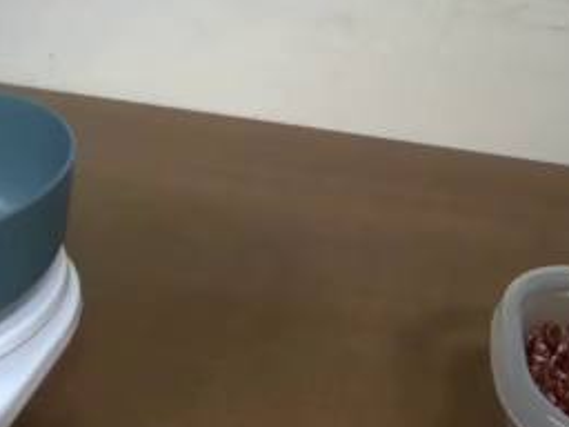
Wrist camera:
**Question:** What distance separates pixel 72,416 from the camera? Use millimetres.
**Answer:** Approx. 331 millimetres.

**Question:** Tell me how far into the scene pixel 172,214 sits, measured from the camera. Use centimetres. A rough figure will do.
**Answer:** Approx. 49 centimetres.

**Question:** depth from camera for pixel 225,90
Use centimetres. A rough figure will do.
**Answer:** Approx. 64 centimetres.

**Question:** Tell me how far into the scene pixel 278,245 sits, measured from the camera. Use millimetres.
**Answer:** Approx. 468 millimetres.

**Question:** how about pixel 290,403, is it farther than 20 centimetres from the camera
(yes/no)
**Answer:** Yes.

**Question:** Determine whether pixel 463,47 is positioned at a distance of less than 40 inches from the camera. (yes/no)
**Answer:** Yes.

